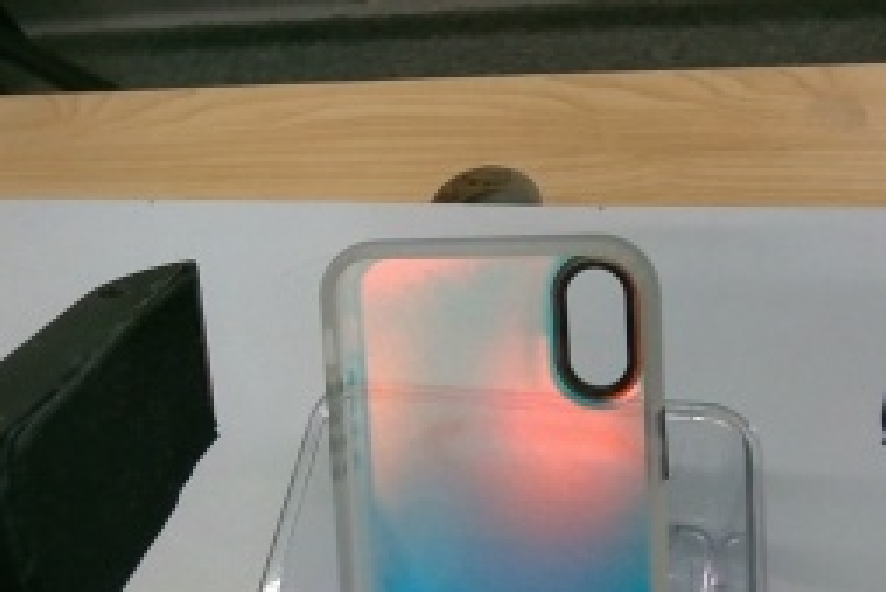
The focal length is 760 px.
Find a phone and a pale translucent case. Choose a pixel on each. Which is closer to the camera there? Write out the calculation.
Phone: pixel (492, 334), depth ≈ 16.4 cm
Pale translucent case: pixel (712, 488), depth ≈ 21.8 cm
Compare the depths: 16.4 < 21.8
Answer: phone
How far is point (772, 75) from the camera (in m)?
0.342
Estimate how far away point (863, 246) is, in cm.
25.7
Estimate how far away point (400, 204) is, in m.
0.310
